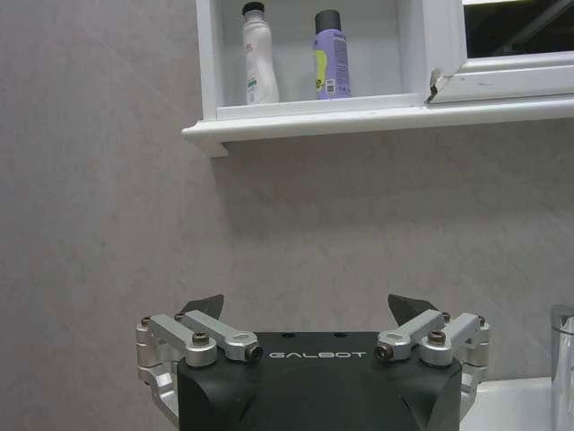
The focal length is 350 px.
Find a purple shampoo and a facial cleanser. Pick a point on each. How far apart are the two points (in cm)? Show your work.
Purple shampoo: at (329, 56), depth ≈ 44.7 cm
Facial cleanser: at (257, 56), depth ≈ 46.6 cm
Difference in the image plane ≈ 9.3 cm
Depth difference = 46.6 - 44.7 = 1.9 cm
Distance = sqrt(difference in the image plane^2 + depth difference^2) = sqrt(9.3^2 + 1.9^2) = 9.5 cm
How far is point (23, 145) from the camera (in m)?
0.55
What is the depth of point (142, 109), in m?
0.55
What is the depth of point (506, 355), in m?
0.53
